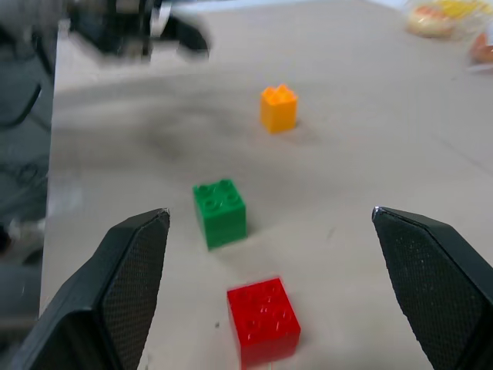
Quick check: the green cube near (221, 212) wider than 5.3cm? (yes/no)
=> no
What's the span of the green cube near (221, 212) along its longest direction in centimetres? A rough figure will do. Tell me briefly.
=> The object referred to as the green cube near (221, 212) is roughly 4cm long.
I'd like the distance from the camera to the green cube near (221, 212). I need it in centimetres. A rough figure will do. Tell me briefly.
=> The depth of the green cube near (221, 212) is 20cm.
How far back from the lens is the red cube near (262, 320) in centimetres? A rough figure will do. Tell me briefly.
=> The estimated depth of the red cube near (262, 320) from the camera is 14cm.
